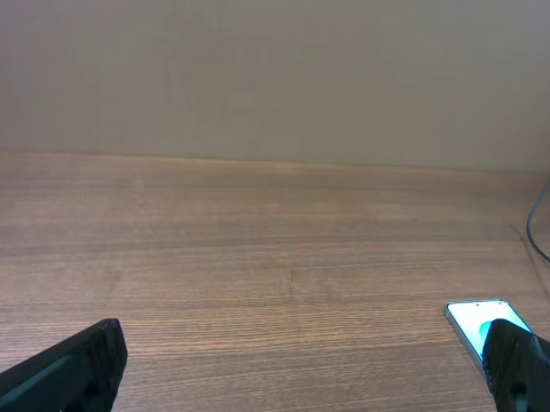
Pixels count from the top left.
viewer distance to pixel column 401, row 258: 41.3 centimetres
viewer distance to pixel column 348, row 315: 33.3 centimetres
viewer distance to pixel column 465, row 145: 64.7 centimetres
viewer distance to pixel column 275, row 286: 36.1 centimetres
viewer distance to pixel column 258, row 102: 58.0 centimetres
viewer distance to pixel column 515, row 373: 7.8 centimetres
